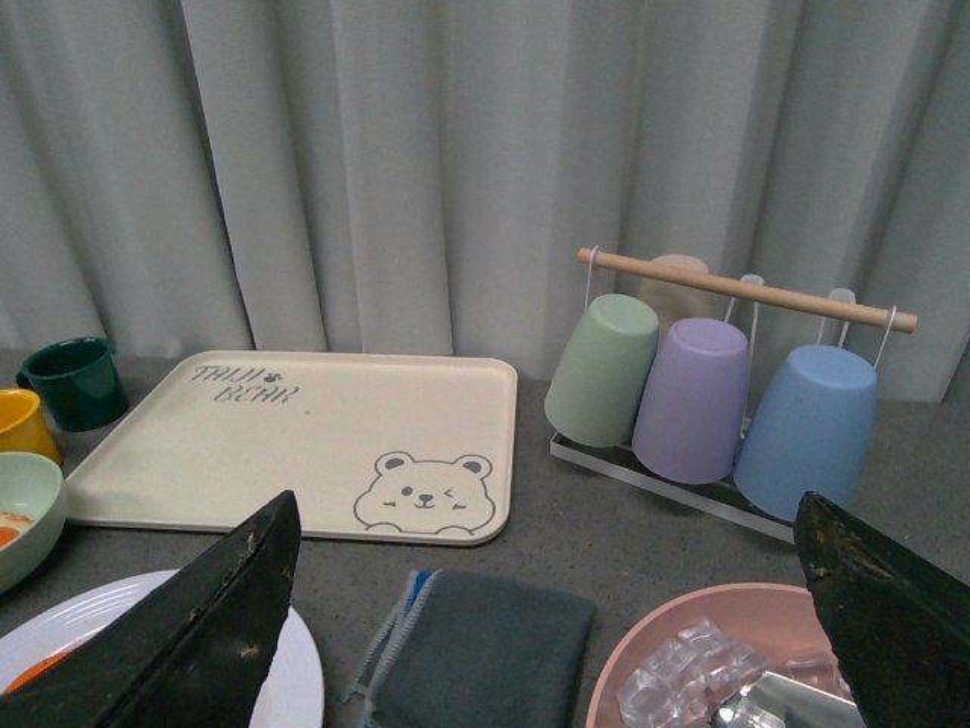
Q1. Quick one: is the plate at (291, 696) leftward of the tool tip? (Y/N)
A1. Y

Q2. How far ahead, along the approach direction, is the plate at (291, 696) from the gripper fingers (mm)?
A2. 130 millimetres

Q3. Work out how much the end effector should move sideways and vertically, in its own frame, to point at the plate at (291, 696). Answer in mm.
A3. 121 millimetres left, 268 millimetres down

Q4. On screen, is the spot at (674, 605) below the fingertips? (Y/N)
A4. Y

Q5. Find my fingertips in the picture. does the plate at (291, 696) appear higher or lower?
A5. lower

